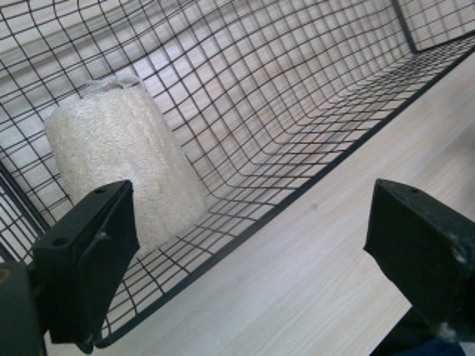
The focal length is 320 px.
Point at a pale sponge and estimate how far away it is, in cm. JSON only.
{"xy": [113, 141], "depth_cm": 14.6}
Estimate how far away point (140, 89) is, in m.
0.161
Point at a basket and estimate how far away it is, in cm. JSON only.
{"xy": [281, 77], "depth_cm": 25.6}
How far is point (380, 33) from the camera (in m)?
0.303
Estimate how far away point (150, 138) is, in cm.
15.3
